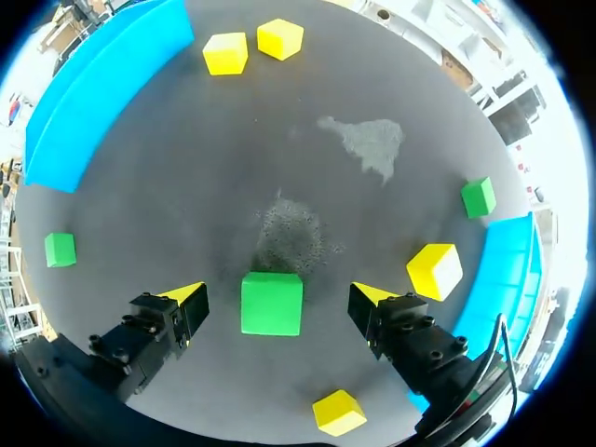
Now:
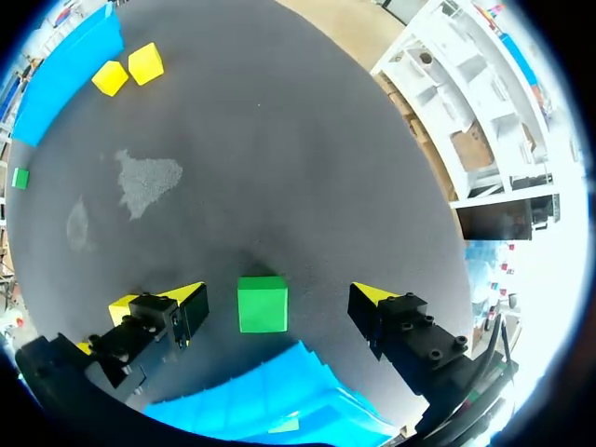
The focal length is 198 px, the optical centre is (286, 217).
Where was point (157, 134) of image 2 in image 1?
[361, 99]
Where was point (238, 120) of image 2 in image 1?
[408, 88]
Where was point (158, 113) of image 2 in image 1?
[342, 81]
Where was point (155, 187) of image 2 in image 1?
[395, 143]
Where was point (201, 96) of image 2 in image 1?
[368, 70]
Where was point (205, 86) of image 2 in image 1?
[362, 62]
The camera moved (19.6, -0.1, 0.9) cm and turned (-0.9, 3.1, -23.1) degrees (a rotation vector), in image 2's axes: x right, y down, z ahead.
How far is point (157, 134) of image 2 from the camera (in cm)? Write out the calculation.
In image 1: (361, 99)
Lens distortion: too large to triangulate
Depth by eye ≈ 12.8 cm
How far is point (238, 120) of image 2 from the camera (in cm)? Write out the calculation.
In image 1: (408, 88)
Lens distortion: too large to triangulate
Depth by eye ≈ 13.7 cm
